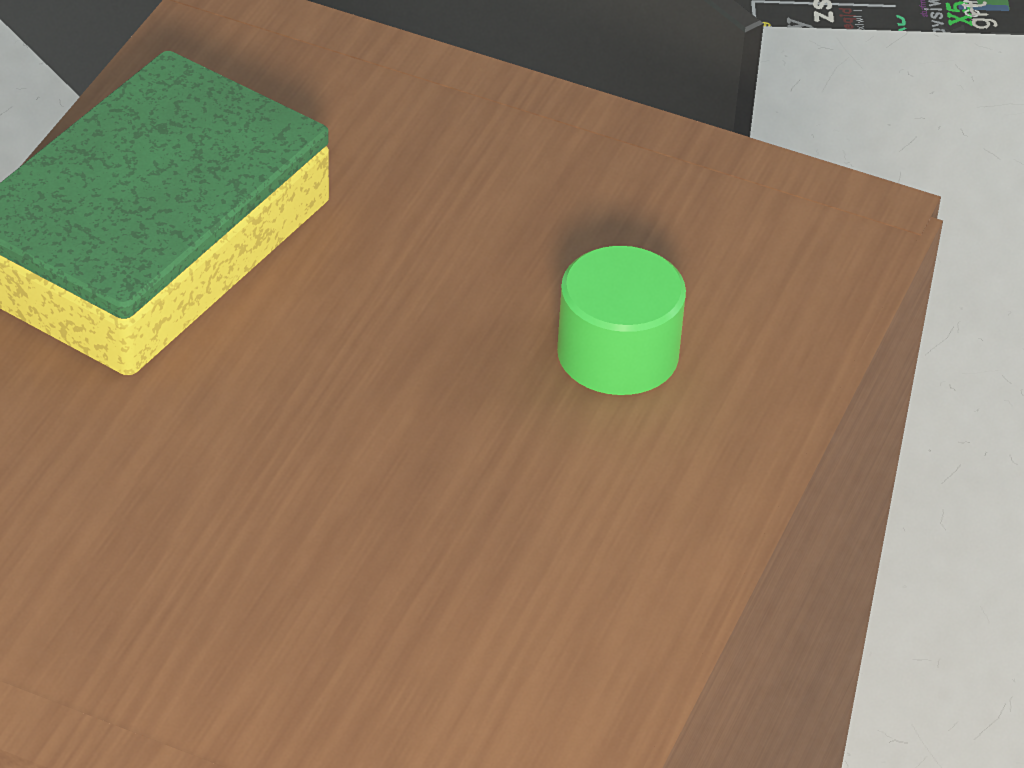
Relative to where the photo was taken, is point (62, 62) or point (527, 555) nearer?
point (527, 555)

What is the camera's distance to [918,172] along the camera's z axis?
1605 mm

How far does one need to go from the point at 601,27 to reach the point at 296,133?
235 mm

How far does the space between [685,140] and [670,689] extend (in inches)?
7.81

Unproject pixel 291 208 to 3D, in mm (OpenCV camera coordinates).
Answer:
(-59, -47, 817)

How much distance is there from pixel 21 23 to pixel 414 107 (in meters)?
0.608

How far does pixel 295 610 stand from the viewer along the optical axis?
73.2 cm

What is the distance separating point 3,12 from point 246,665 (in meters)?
0.784

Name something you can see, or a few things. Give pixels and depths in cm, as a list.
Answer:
- sponge [154,209]: 79.0 cm

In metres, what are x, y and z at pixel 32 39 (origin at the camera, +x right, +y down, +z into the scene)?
(-0.225, -0.161, 1.429)

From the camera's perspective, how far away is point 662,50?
1.001 metres

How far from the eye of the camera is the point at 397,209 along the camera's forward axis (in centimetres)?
83.4

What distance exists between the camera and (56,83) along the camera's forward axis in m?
1.629

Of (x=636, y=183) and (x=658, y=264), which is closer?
(x=658, y=264)

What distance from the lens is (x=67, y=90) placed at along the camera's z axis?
1.626 m

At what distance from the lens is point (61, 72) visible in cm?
141.7

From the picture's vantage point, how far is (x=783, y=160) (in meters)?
0.854
